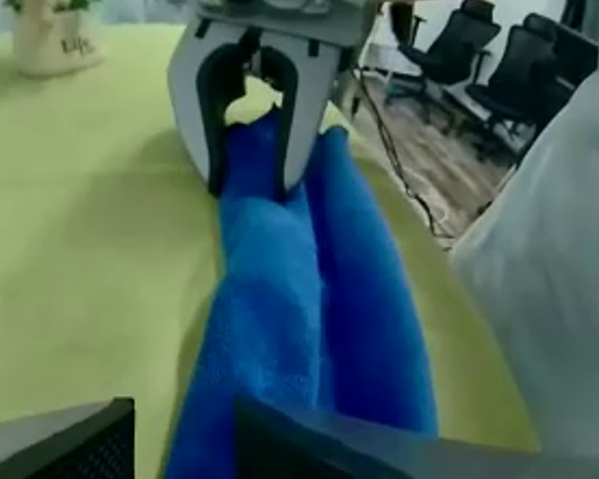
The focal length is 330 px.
The spot at pixel (257, 445) and the spot at pixel (437, 399): which is further from the camera?
the spot at pixel (437, 399)

Could you estimate how far the spot at pixel (472, 211) is from the camera?
~75.2 in

Looking at this photo, what's the depth of the spot at pixel (482, 183)?
~87.5 in

Estimate depth: the spot at pixel (79, 259).
~5.5 in

